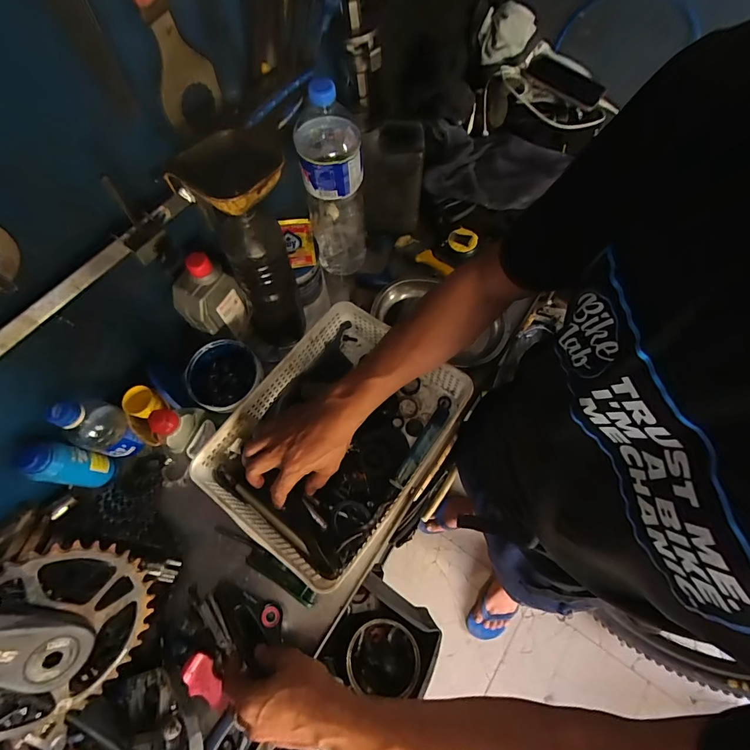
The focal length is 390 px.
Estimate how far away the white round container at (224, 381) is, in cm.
58.6
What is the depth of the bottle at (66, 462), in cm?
51.0
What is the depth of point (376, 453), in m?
0.517
